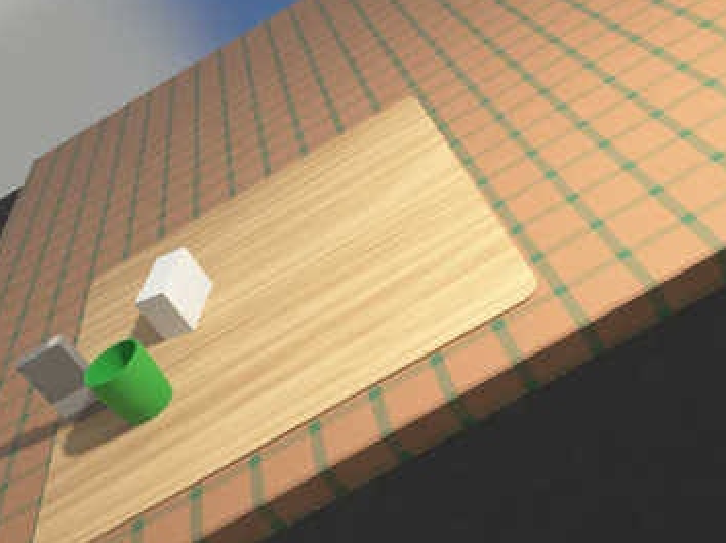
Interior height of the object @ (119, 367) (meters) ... 0.042
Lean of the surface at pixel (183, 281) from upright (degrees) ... 1
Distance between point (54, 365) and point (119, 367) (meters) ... 0.049
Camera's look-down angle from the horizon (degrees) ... 29
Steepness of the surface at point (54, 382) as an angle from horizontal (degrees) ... 90
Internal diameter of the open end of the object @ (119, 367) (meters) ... 0.043
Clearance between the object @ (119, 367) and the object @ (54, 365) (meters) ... 0.022
